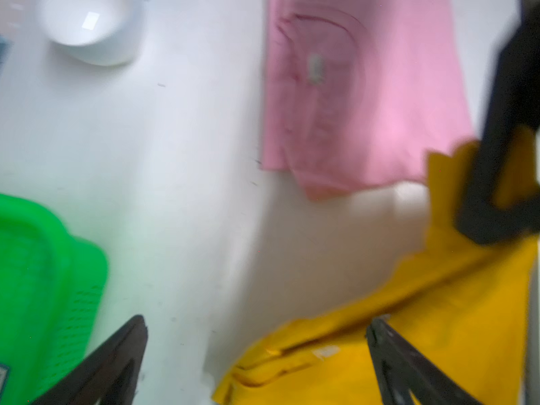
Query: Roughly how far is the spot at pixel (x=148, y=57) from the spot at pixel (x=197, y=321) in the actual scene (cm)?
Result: 33.5 centimeters
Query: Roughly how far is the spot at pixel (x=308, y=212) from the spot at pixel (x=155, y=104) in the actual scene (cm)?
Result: 24.2 centimeters
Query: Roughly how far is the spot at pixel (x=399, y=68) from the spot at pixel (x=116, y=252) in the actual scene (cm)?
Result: 40.7 centimeters
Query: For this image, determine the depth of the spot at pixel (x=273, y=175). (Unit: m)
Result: 0.273 meters
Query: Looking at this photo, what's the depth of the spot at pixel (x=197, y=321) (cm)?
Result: 24.9 centimeters
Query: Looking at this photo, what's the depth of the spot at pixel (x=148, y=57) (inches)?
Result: 12.2 inches
